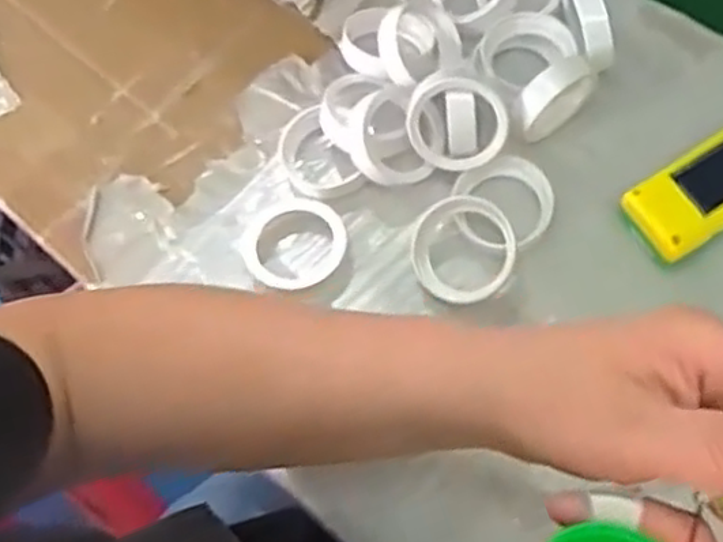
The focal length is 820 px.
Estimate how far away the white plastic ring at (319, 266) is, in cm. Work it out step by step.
Edge pixels: (240, 244), (348, 244)
Actual size ≈ 5.7 cm
Apparent size = 348 - 240 = 108 px
Distance = focal length · actual size / apparent size = 820 · 5.7 / 108 = 43.3 cm
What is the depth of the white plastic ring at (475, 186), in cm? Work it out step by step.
Edge pixels: (462, 174), (540, 238)
Actual size ≈ 5.4 cm
Apparent size = √((540 - 462)² + (238 - 174)²) = 101 px
Distance = focal length · actual size / apparent size = 820 · 5.4 / 101 = 43.8 cm
